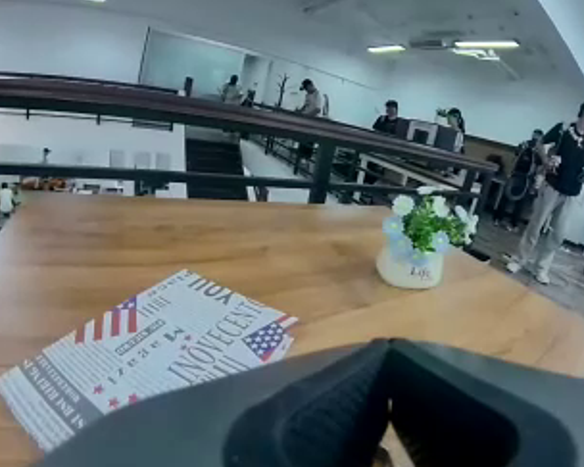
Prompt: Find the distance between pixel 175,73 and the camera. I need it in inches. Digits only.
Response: 202.3

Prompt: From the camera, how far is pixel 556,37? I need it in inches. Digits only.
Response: 47.7

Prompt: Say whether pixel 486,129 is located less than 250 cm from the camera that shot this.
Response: No

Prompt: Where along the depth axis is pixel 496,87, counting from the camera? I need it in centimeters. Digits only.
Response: 367.9

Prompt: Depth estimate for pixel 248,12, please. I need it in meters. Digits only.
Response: 4.640

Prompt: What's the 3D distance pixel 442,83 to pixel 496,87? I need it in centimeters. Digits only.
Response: 103.3

